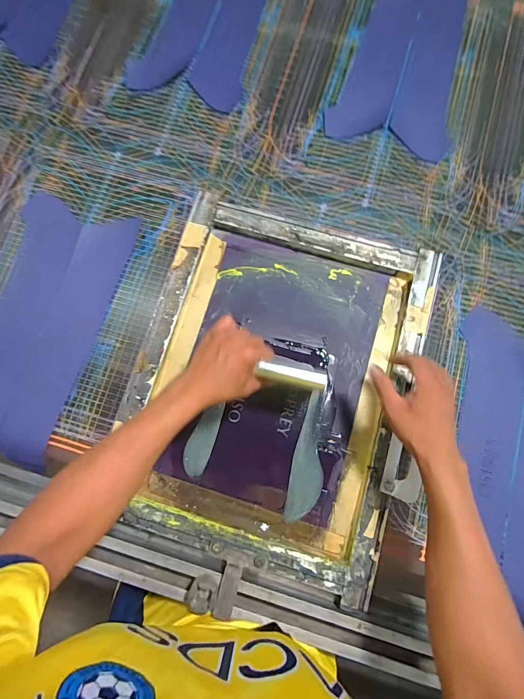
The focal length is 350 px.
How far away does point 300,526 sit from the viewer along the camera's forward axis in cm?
53.0

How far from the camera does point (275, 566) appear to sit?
498mm

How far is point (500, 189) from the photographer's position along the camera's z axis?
62.4cm

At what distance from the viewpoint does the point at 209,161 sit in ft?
2.131

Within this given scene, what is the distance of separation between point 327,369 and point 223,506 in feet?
0.880

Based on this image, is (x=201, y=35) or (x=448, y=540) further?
(x=201, y=35)

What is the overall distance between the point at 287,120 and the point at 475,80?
1.210 ft

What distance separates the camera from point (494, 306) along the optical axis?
58.8cm

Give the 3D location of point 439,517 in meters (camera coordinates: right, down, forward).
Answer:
(0.189, 0.179, 0.373)

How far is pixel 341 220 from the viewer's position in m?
0.618

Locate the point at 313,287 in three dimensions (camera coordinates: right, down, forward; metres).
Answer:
(0.087, -0.105, 0.595)

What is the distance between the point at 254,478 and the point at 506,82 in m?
0.876

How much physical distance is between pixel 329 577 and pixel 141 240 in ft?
2.004

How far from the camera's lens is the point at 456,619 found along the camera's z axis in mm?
328

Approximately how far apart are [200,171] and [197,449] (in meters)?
0.495

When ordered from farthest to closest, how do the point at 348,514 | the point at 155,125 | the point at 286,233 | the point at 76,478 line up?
the point at 155,125 > the point at 286,233 > the point at 348,514 > the point at 76,478

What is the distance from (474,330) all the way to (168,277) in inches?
20.19

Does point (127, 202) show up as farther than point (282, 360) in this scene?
Yes

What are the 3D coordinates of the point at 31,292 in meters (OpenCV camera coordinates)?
(-0.401, -0.099, 0.610)

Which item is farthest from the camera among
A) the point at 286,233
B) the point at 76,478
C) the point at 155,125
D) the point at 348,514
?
the point at 155,125

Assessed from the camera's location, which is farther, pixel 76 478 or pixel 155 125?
pixel 155 125

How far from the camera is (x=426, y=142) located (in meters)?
0.645

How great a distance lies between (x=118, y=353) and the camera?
0.586 m
